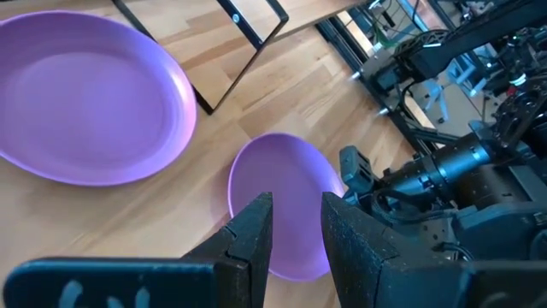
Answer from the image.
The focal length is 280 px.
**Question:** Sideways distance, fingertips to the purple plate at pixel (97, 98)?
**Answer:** 20.2 centimetres left

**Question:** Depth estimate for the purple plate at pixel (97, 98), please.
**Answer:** 29.6 centimetres

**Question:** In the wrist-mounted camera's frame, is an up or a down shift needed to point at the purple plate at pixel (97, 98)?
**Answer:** Up

